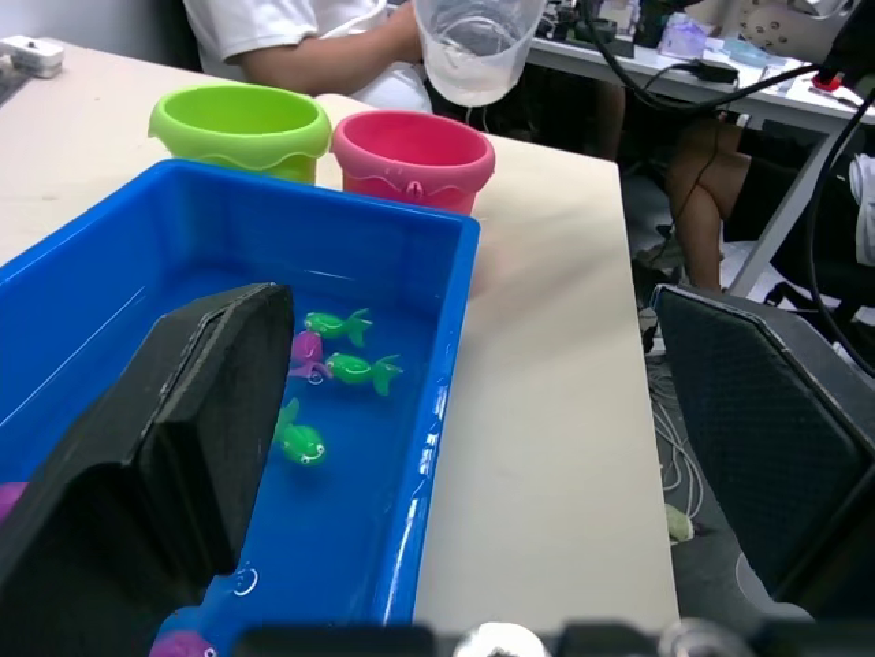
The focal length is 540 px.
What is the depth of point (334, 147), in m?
0.364
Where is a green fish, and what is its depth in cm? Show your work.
Position in the image: (353, 370)
Opposite edges: (332, 373), (395, 375)
Size in the image = sqrt((395 - 332)^2 + (375 - 373)^2) = 63 px
Actual size: about 3.3 cm
Depth = focal length * actual size / size in the image = 540 * 3.3 / 63 = 28.3 cm
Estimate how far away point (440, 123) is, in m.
0.422
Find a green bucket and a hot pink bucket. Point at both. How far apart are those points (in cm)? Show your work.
Green bucket: at (256, 140), depth: about 33.2 cm
Hot pink bucket: at (384, 170), depth: about 33.5 cm
Gap across the image: about 8.2 cm
Depth gap = 33.5 - 33.2 = 0.3 cm
Straight-line distance = sqrt(gap across the image^2 + depth gap^2) = sqrt(8.2^2 + 0.3^2) = 8.2 cm
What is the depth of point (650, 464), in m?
0.295
